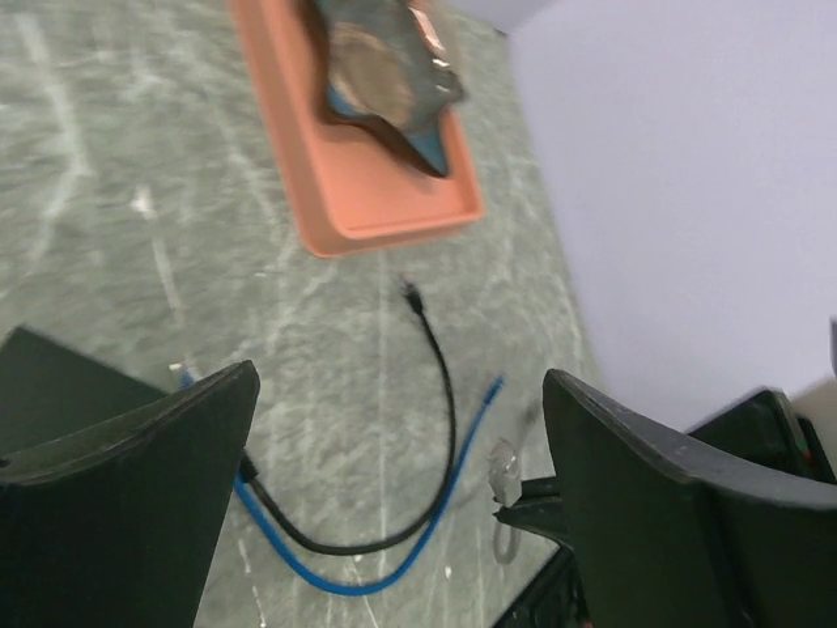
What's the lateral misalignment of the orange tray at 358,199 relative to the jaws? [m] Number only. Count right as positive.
-0.050
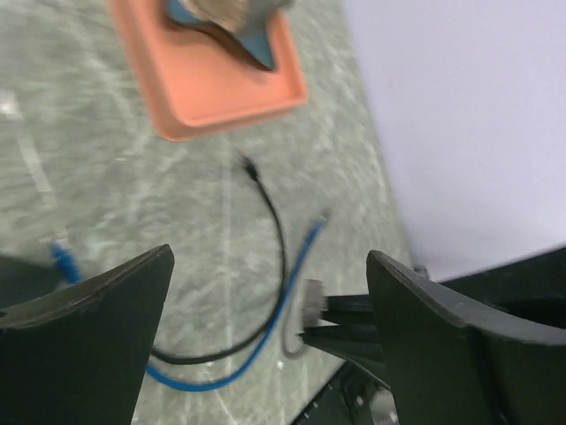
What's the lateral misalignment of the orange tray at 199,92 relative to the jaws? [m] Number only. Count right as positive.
-0.090
